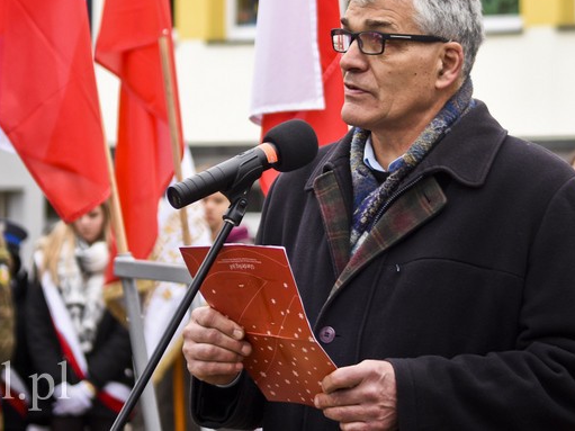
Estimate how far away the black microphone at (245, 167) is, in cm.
285.0
